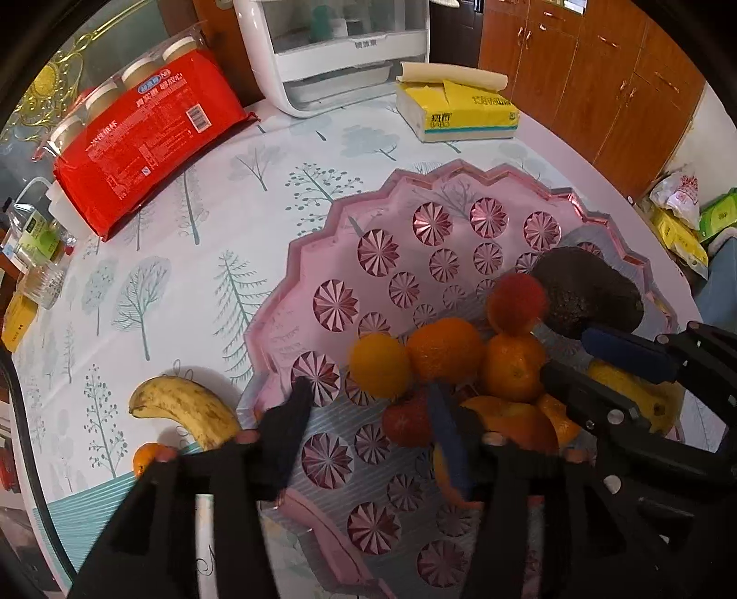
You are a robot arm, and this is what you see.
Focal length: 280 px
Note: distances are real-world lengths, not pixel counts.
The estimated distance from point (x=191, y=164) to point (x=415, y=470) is 45.6 cm.
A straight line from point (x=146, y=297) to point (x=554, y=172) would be 48.8 cm long.
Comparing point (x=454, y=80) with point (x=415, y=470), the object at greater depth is point (x=454, y=80).
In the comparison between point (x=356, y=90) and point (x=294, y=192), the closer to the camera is point (x=294, y=192).
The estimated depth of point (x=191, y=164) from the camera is 31.8 cm.
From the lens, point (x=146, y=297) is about 22.7 cm away.
